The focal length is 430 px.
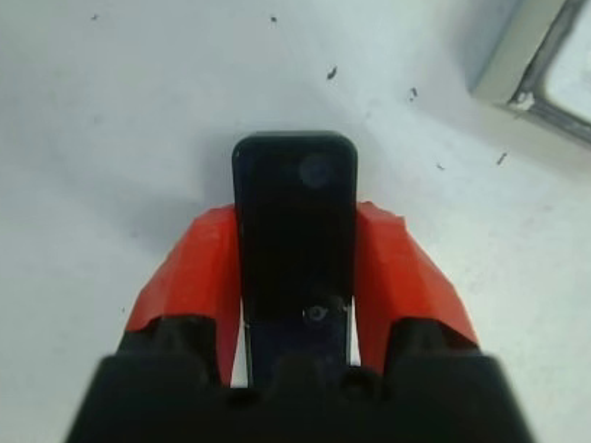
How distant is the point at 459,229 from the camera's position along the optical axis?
112 mm

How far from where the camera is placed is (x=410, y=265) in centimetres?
8.5

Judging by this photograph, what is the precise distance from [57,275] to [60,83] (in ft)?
0.17

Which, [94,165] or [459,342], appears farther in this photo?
[94,165]

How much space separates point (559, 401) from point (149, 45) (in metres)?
0.15

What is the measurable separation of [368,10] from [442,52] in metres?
0.02

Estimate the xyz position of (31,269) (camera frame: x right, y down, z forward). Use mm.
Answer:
(-73, 13, 117)

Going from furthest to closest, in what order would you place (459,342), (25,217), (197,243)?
(25,217) > (197,243) > (459,342)

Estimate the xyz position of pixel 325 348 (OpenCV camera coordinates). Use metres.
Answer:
(0.008, 0.034, 0.114)

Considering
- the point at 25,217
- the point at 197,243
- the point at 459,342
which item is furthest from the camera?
the point at 25,217

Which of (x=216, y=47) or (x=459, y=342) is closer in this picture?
(x=459, y=342)

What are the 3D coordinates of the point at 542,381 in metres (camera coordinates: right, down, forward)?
(0.074, 0.048, 0.126)

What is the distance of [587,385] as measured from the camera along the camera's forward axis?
127 millimetres

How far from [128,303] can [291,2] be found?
87mm

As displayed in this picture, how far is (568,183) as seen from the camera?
10.7 centimetres

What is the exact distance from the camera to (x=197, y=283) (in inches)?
3.13

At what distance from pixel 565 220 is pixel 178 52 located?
10.2cm

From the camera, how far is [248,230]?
4.15 inches

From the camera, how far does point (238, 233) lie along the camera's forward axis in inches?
4.17

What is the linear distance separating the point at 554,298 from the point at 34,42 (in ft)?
0.47

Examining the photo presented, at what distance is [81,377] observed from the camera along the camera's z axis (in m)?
0.13

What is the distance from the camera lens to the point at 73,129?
0.10 m
